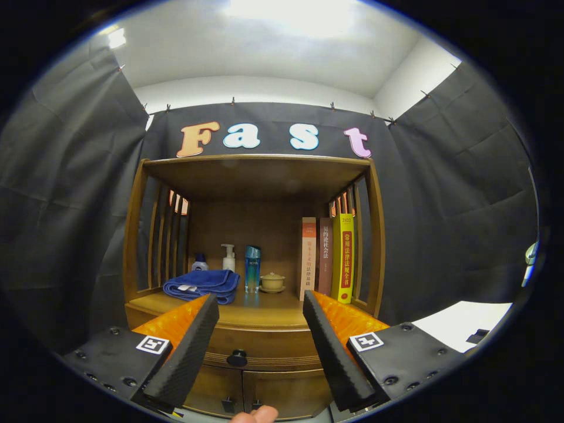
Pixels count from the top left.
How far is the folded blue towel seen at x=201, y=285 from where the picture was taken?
roughly 17.3in
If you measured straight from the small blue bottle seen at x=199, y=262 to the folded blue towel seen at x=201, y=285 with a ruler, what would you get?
roughly 8.6in
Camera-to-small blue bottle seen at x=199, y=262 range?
roughly 25.1in
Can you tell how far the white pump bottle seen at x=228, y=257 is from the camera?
roughly 25.9in
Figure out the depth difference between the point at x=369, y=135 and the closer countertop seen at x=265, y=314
roughly 41.5in
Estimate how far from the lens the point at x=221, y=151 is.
roughly 47.3in
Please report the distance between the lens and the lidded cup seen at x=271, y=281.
roughly 23.6in
